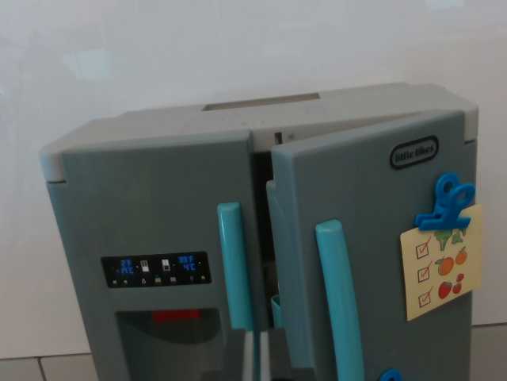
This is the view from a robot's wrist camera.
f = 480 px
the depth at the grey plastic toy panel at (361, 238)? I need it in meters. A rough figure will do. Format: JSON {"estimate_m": 0.36}
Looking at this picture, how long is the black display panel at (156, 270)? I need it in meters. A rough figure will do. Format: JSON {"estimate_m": 0.09}
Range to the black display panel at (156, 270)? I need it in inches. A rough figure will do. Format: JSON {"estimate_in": 17}
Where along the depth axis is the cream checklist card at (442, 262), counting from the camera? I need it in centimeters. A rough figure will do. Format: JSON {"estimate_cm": 40}
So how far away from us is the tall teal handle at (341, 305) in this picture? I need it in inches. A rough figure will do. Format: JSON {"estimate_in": 13}
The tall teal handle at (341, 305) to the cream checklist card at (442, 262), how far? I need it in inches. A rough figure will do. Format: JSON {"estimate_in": 4}
